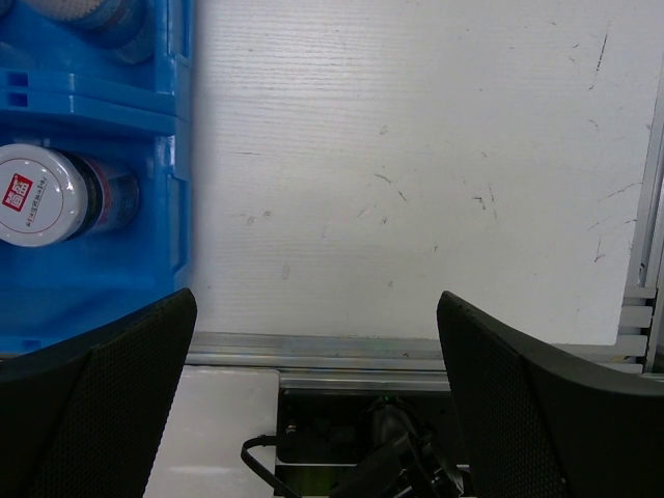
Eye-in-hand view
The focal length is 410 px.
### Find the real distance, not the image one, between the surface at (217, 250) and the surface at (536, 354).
29.5 cm

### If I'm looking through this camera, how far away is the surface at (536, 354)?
8.7 cm

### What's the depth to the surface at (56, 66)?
31.4 cm

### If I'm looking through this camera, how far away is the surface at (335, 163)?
33.7 cm

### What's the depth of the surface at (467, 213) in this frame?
34.9 cm

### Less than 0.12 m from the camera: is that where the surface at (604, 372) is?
Yes

